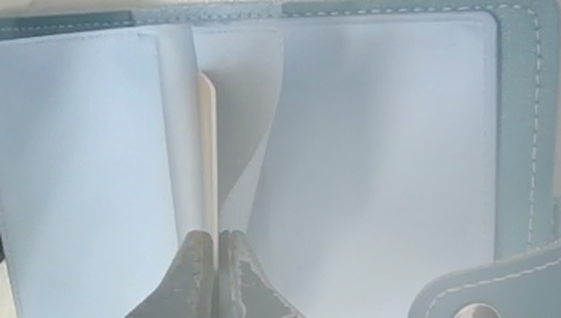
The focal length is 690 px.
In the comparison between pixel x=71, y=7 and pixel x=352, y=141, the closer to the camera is pixel x=352, y=141.
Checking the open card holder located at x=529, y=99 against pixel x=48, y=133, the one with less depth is the open card holder located at x=529, y=99.
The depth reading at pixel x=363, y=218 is 0.165m.
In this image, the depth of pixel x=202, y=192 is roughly 0.169m.
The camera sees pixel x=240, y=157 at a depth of 0.168m.
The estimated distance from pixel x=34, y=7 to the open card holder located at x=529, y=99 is 0.135m.
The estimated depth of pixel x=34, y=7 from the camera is 0.195m.
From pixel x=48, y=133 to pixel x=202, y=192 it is 0.047m.
